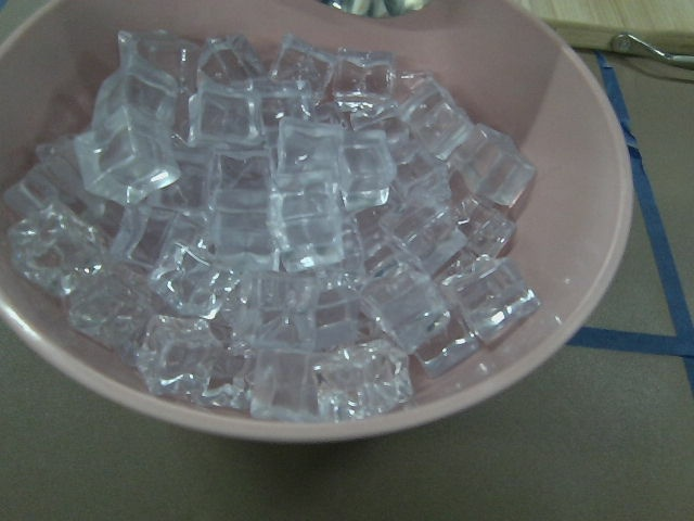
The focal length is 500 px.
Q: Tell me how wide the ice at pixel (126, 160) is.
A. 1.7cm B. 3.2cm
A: B
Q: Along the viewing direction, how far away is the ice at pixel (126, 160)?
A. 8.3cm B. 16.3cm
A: B
